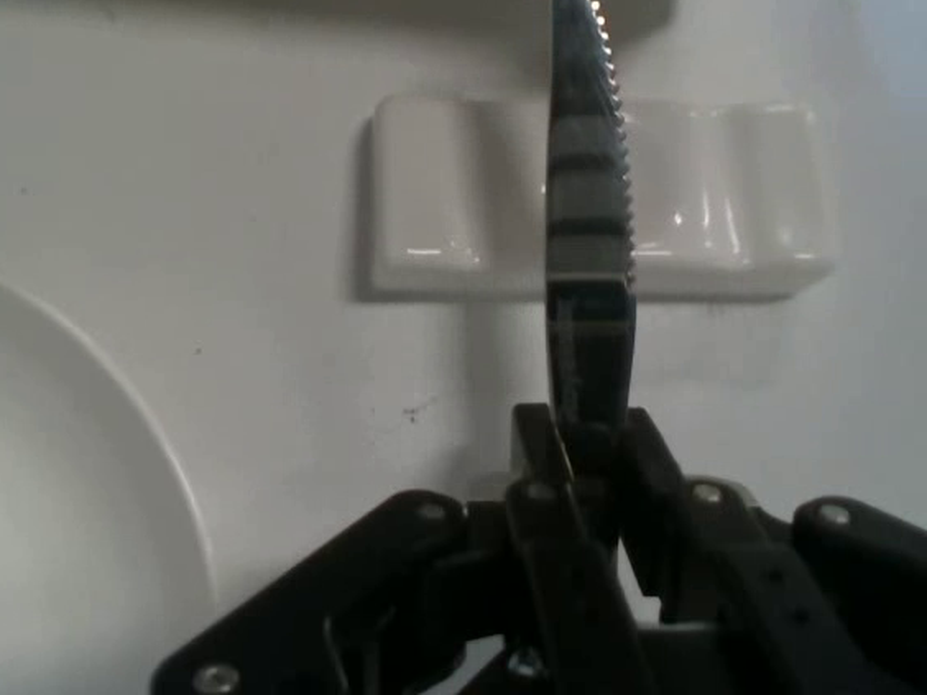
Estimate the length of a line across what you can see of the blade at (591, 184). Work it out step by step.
Actual span ≈ 1.4 cm
Opposite edges: (546, 184), (628, 184)
Span in pixels = 628 − 546 = 82 px
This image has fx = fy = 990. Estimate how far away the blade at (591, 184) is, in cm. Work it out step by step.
Depth = focal length × actual span / span in pixels = 990 × 1.4 / 82 = 16.9 cm
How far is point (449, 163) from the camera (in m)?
0.215
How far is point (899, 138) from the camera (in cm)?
24.6
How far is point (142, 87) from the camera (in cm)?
23.4
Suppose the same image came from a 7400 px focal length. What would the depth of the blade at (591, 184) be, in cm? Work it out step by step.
Depth = focal length × actual span / span in pixels = 7400 × 1.4 / 82 = 126.3 cm
